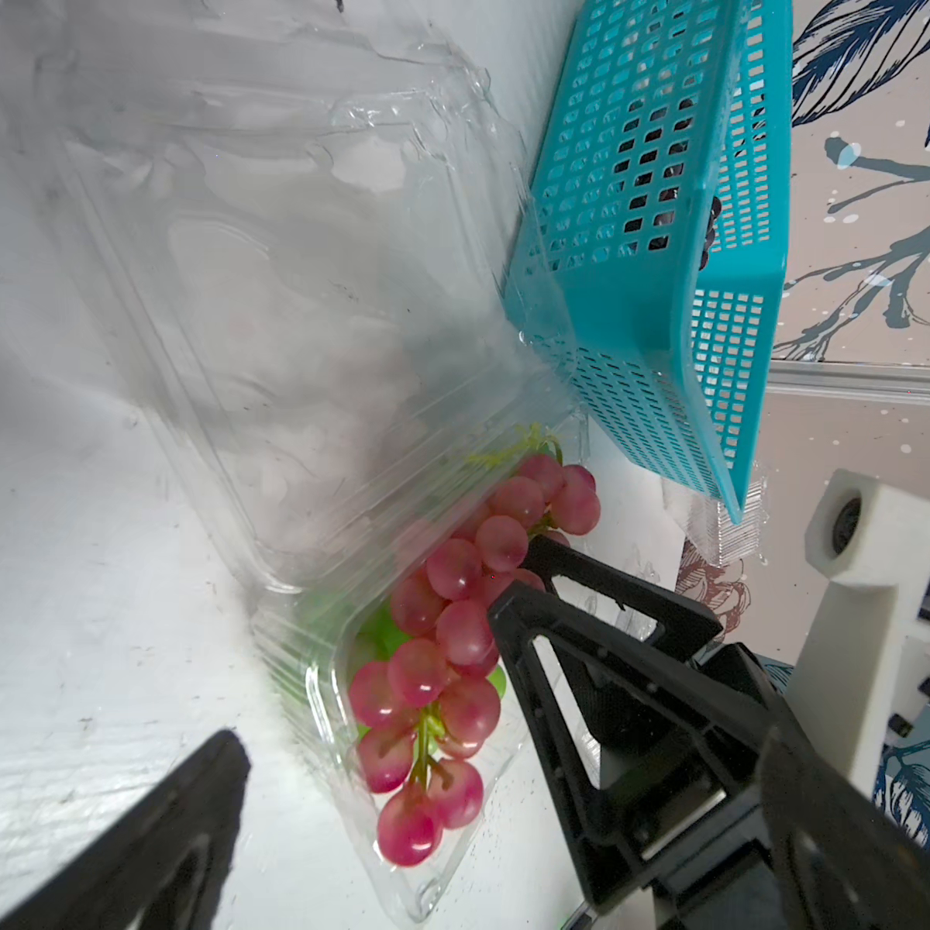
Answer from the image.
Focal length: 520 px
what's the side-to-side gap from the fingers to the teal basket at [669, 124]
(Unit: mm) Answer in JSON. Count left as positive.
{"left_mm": -72}
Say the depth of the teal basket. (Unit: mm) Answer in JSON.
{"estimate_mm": 221}
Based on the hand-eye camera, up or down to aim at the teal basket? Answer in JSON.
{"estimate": "up"}
